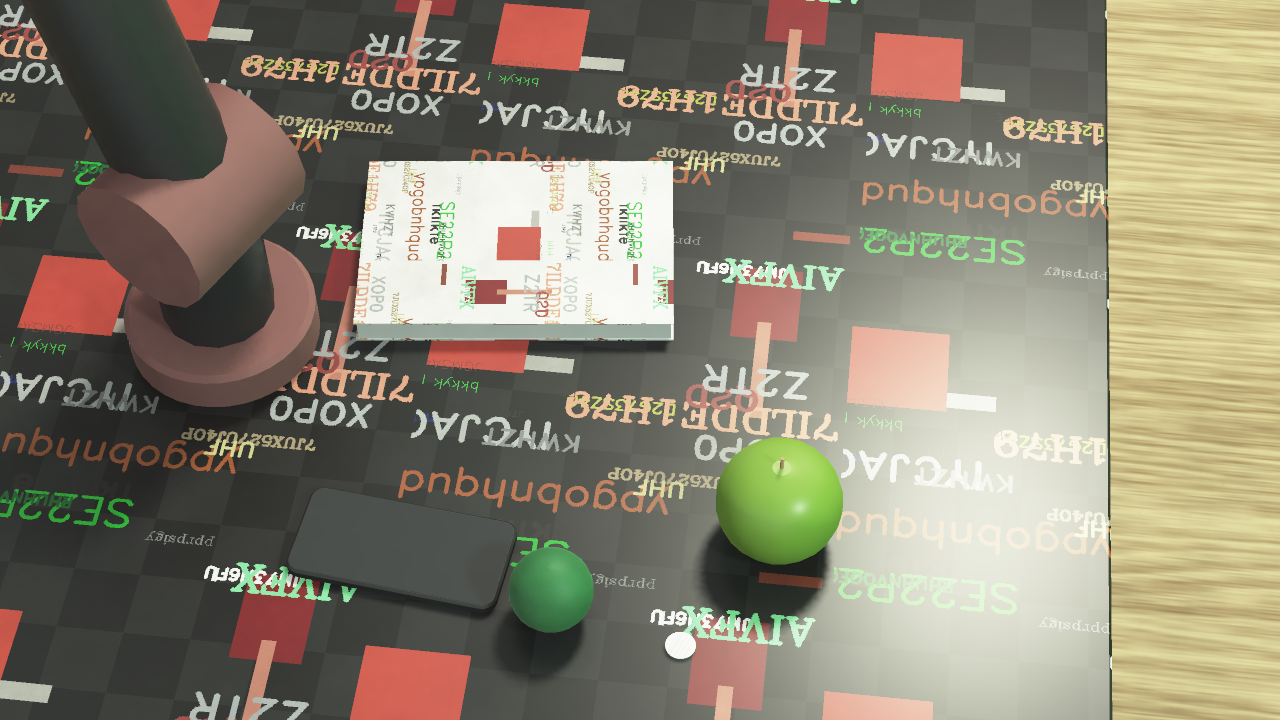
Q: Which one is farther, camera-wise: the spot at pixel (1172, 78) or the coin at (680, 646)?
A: the spot at pixel (1172, 78)
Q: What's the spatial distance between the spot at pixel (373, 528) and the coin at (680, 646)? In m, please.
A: 0.22 m
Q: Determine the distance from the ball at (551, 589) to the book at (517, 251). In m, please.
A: 0.30 m
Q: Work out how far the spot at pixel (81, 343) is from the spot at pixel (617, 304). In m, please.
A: 0.38 m
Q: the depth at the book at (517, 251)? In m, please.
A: 1.65 m
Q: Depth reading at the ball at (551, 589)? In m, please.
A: 1.44 m
